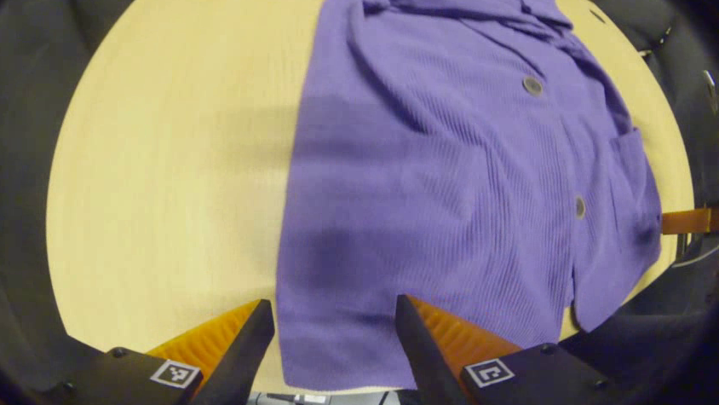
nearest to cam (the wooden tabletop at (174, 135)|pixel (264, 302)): pixel (264, 302)
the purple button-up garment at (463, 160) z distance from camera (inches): 7
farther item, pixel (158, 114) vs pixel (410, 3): pixel (410, 3)
